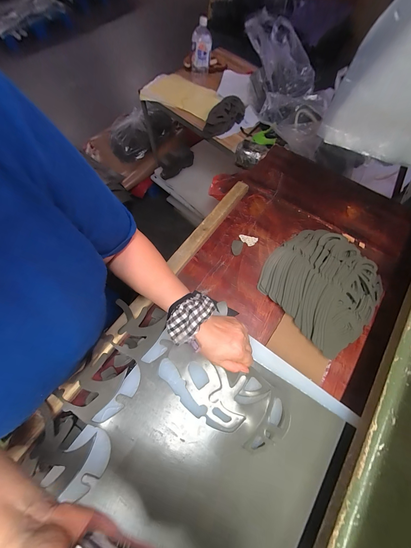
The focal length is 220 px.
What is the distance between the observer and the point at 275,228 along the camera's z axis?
539mm

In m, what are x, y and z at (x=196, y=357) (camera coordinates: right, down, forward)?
(-0.015, 0.146, 0.377)

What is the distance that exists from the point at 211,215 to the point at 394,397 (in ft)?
1.517

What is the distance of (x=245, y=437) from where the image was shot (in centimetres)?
33.3

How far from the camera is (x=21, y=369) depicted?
214 mm

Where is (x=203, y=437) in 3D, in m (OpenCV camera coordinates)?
(-0.003, 0.253, 0.333)

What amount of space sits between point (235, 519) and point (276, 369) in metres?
0.205

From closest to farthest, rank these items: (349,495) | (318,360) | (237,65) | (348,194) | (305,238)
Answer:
1. (349,495)
2. (318,360)
3. (305,238)
4. (348,194)
5. (237,65)

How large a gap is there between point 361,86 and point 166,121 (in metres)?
1.288

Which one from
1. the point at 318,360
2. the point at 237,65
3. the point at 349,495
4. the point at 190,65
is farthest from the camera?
the point at 237,65

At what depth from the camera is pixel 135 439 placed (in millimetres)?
332

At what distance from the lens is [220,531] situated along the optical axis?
29.1cm

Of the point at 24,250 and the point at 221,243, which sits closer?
the point at 24,250

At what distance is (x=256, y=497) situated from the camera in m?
0.310

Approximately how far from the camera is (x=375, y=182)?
2.787 feet

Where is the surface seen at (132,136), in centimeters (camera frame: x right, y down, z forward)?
(-45.6, -85.7, 134.3)

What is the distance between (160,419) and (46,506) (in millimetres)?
151

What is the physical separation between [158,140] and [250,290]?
1319 mm

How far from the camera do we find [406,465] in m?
0.254

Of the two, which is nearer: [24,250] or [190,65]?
[24,250]

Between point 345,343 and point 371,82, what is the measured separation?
0.434 m

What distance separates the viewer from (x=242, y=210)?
55.7 cm

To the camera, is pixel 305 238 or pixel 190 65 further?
pixel 190 65
